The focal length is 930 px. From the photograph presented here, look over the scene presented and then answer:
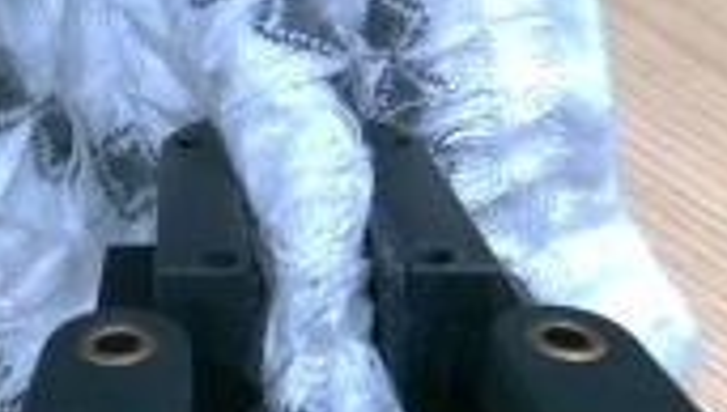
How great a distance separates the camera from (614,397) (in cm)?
6.7

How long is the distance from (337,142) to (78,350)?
33 millimetres

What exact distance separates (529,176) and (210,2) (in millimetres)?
41

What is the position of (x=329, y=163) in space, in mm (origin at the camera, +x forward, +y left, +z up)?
(88, 3, 4)

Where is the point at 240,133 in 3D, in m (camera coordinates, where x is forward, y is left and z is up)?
(0.090, 0.012, 0.007)

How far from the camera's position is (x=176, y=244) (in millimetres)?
77

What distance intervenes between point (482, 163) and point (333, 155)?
0.023m

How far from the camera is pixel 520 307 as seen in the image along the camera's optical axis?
7.6 centimetres

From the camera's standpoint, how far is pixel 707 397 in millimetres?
154

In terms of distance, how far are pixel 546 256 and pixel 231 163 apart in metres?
0.038

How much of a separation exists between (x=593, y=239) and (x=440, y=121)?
23mm

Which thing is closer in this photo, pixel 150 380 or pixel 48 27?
pixel 150 380

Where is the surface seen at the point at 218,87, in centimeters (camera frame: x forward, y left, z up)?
(9.2, 1.5, 1.2)

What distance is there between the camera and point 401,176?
0.090m

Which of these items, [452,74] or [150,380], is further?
[452,74]

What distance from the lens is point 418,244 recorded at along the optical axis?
8.0 cm

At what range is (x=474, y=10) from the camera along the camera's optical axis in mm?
105

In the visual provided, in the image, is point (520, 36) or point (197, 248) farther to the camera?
point (520, 36)

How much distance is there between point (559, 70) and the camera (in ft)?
0.352

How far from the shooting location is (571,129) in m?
0.109

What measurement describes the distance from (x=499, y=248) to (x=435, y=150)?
13 mm
